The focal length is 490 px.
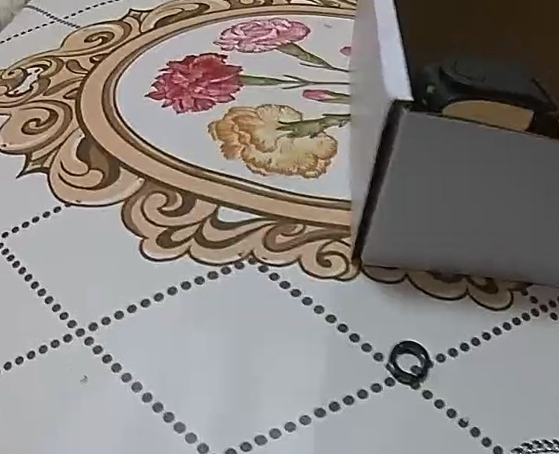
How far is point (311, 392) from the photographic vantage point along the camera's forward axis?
0.463ft

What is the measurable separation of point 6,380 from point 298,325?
0.333ft

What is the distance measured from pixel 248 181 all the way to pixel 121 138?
2.51 inches

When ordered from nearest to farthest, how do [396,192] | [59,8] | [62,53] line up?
[396,192] → [62,53] → [59,8]

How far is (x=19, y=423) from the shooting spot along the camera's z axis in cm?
13.4

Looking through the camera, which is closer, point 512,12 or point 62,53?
point 512,12

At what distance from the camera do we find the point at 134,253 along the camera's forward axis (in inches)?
6.74

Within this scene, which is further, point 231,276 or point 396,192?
point 231,276

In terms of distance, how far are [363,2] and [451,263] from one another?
0.11 metres

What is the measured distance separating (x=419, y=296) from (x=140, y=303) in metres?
0.09

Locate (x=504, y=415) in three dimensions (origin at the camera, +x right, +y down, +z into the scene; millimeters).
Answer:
(72, 57, 137)

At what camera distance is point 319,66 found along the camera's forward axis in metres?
0.24

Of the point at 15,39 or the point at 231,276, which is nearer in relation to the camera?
the point at 231,276

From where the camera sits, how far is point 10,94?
0.23m

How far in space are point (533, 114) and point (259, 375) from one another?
0.13m

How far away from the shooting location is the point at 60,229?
178 mm

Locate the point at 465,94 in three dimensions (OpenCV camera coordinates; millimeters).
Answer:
(57, -45, 147)

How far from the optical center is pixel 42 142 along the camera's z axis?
0.685 ft

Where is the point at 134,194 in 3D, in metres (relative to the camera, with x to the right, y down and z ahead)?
(-0.056, -0.015, 0.187)

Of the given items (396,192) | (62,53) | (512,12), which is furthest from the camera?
(62,53)

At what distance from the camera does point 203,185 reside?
0.621 ft

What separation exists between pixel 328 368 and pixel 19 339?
0.11 meters

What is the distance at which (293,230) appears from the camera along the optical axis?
0.581 ft
